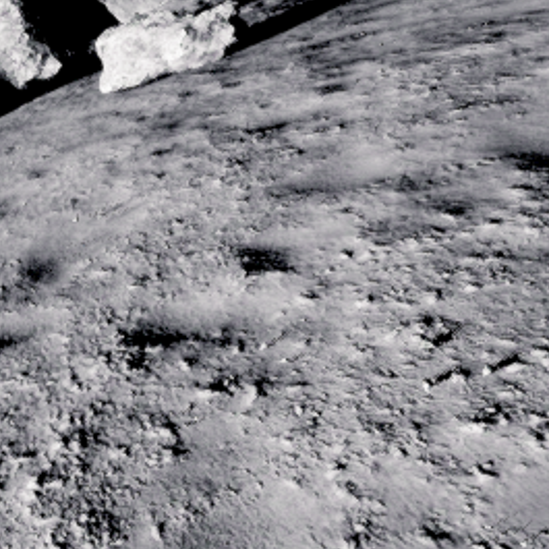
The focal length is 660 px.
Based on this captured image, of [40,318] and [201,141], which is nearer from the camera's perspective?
[40,318]

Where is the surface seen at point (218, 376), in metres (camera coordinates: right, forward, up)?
(-0.31, 3.67, -0.56)

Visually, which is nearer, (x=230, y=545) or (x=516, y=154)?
(x=230, y=545)

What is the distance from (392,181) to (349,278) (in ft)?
4.68

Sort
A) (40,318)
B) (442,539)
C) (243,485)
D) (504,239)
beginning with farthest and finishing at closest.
(40,318)
(504,239)
(243,485)
(442,539)

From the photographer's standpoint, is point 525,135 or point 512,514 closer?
point 512,514

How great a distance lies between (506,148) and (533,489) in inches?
133

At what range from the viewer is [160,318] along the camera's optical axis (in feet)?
14.7

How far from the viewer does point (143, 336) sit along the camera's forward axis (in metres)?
4.30

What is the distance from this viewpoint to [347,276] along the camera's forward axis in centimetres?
433

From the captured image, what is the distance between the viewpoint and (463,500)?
2.57 metres

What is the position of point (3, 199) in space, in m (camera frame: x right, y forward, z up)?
(-3.68, 8.80, 1.04)

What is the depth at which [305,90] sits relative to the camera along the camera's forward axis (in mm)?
8781

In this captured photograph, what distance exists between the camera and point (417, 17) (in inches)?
422

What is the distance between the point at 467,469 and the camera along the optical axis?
2.71 metres

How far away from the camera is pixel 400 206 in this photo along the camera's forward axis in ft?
16.6

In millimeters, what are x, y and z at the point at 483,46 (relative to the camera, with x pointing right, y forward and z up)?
(1986, 7998, 2201)

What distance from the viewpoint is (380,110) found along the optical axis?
7139 millimetres

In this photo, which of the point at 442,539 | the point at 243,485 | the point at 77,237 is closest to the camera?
the point at 442,539

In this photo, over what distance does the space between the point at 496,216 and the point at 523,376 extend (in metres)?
1.62

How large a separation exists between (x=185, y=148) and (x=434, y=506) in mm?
6300

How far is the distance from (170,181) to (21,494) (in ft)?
15.0

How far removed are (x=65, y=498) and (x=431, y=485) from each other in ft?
5.46
